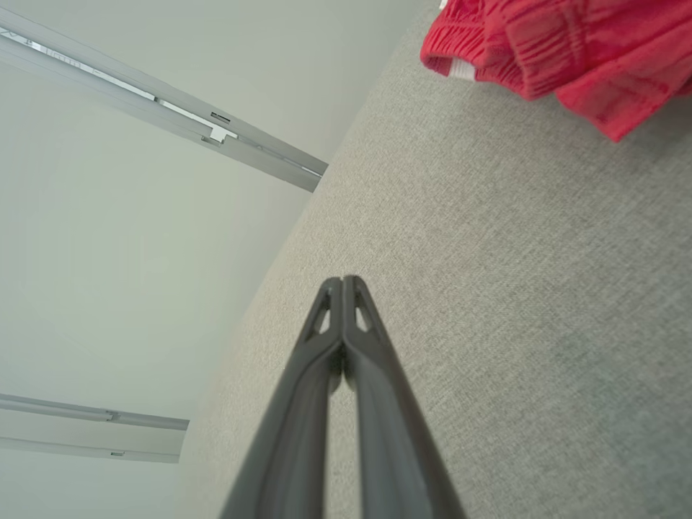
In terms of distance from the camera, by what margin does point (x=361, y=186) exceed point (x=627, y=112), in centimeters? 19.2
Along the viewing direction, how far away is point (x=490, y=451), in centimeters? 14.5
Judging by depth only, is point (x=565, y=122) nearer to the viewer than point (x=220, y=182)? Yep.
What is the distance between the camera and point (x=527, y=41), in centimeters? 10.5
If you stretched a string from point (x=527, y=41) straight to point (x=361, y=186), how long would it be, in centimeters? 20.2
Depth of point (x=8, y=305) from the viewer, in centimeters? 79.8
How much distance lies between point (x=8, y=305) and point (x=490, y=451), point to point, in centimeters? 109.4
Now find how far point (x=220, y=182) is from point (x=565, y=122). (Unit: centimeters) 67.4
